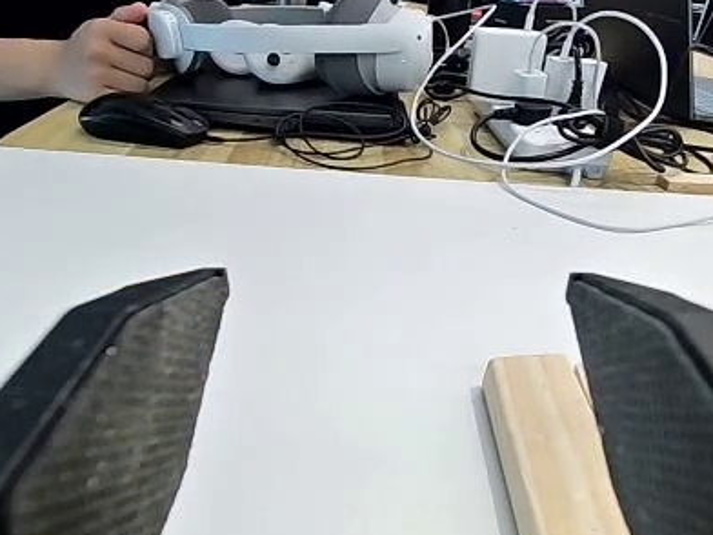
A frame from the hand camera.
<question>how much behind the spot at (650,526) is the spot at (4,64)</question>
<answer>50.7 centimeters farther.</answer>
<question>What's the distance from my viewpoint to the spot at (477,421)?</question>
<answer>Roughly 23.8 centimeters from the viewpoint.</answer>
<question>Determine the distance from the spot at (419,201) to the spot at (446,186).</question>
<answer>Around 4.1 centimeters, point to point.</answer>
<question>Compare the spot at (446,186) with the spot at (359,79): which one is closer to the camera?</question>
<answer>The spot at (446,186), it seems.</answer>
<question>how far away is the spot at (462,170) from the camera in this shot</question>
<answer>Around 52.1 centimeters.</answer>
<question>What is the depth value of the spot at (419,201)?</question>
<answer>Close to 44.6 centimeters.</answer>
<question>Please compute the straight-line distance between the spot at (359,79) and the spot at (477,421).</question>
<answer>Somewhere around 42.5 centimeters.</answer>
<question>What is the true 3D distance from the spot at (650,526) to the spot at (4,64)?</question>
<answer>Around 67.8 centimeters, point to point.</answer>
